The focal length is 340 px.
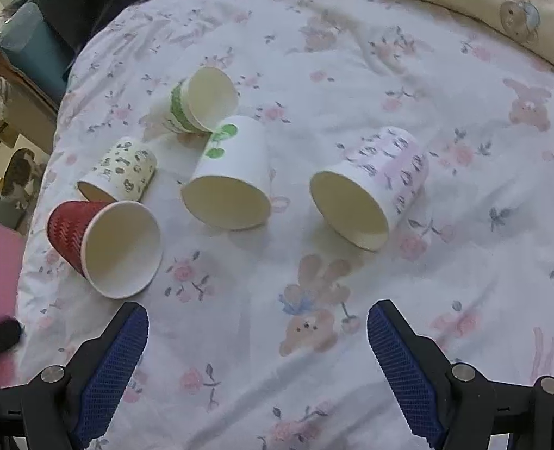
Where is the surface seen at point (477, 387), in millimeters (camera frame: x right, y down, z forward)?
(52, 42, 67)

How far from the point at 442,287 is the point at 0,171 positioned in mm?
2619

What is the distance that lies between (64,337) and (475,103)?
47.8cm

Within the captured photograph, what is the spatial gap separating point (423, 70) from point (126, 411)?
427mm

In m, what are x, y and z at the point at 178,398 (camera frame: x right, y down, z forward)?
(-0.077, 0.140, 0.235)

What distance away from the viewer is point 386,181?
0.670 ft

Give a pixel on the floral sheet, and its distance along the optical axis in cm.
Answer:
(487, 236), 21.2 cm

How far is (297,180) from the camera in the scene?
29.6cm

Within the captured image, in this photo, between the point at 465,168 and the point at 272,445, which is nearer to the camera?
the point at 272,445

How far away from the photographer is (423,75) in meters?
0.291

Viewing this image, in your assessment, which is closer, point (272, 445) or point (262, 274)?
point (272, 445)

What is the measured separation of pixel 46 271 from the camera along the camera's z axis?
0.338 metres

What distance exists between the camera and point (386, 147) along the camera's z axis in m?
0.218

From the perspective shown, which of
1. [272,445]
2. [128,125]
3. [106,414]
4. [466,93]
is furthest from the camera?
[128,125]

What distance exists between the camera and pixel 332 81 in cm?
33.9

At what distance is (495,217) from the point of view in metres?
0.215

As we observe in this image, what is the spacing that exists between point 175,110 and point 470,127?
0.931 ft

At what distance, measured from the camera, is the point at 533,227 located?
197 millimetres
